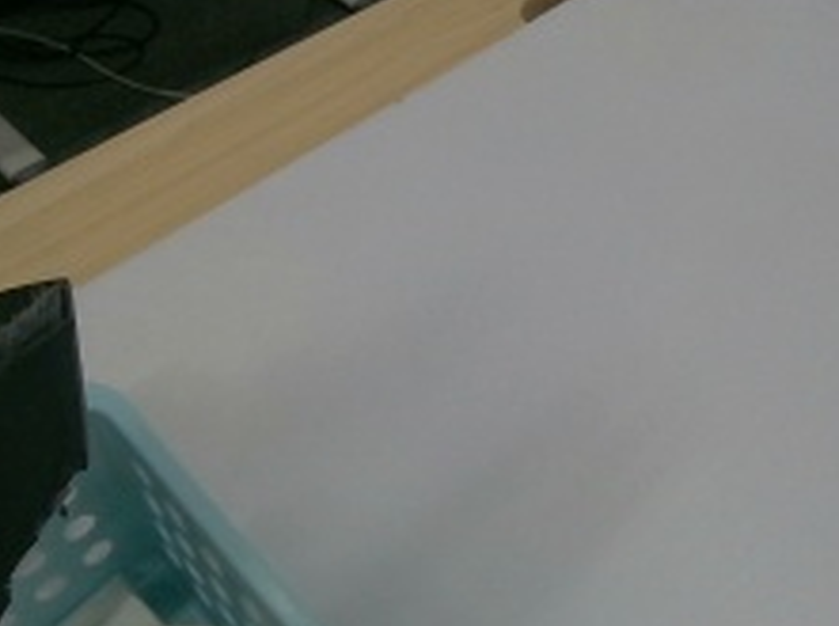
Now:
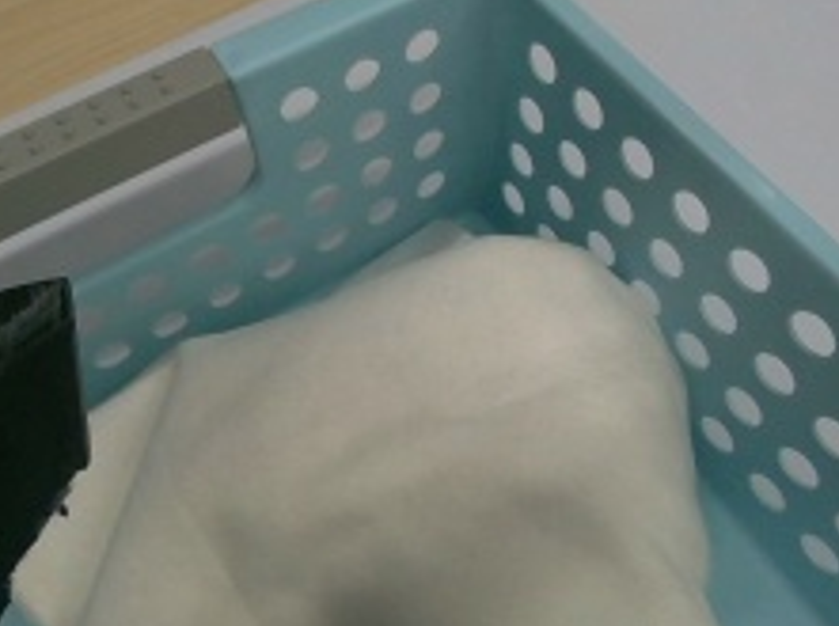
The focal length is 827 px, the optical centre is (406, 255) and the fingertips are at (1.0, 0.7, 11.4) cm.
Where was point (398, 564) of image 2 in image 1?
out of view
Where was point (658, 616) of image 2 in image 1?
out of view
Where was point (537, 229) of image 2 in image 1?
[191, 585]
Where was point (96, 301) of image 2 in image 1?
out of view
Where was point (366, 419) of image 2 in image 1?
out of view
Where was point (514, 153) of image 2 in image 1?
[156, 525]
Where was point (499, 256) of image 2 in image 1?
out of view
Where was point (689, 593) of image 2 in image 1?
out of view
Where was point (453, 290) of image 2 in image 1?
out of view
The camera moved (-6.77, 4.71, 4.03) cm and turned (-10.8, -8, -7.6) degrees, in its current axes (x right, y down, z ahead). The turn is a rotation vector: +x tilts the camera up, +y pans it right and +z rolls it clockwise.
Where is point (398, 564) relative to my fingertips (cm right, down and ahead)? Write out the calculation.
Match in image 1: out of view, so can't triangulate
Depth by eye ≈ 14.8 cm
Right of the camera = (x − centre x) × depth ÷ focal length = (398 − 406) × 14.8 ÷ 827 = -0.1 cm
Down from the camera = (y − centre y) × depth ÷ focal length = (564 − 255) × 14.8 ÷ 827 = 5.5 cm
From the fingertips = (right, down, depth) − fingertips = (-0.1, 5.5, 14.8) − (1.0, 0.7, 11.4) = (-1.1, 4.8, 3.4) cm
Between the fingers? no
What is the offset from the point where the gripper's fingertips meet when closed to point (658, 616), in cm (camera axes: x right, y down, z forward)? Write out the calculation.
Match in image 1: out of view, so can't triangulate
Depth by eye ≈ 13.4 cm
Right of the camera = (x − centre x) × depth ÷ focal length = (658 − 406) × 13.4 ÷ 827 = 4.1 cm
Down from the camera = (y − centre y) × depth ÷ focal length = (616 − 255) × 13.4 ÷ 827 = 5.8 cm
From the fingertips = (right, down, depth) − fingertips = (4.1, 5.8, 13.4) − (1.0, 0.7, 11.4) = (3.1, 5.1, 2.0) cm
Between the fingers? no
